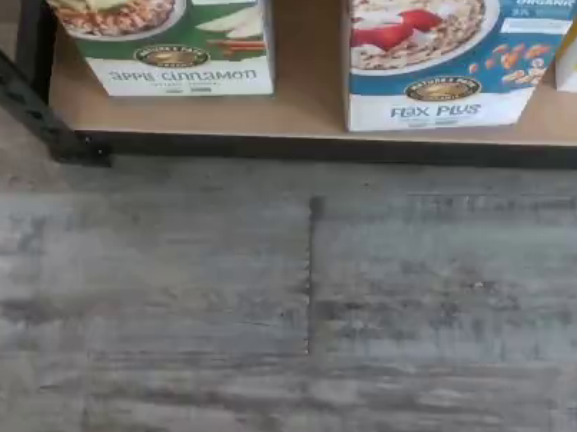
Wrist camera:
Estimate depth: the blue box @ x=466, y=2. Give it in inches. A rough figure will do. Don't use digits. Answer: Eighteen inches.
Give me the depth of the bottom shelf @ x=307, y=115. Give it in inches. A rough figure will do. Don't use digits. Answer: Twenty-six inches.
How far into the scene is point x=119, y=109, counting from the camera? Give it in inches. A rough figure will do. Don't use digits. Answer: Twenty-six inches.
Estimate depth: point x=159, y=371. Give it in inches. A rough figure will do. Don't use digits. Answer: Twenty-eight inches.
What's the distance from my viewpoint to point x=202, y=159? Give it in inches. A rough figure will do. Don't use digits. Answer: Twenty-nine inches.
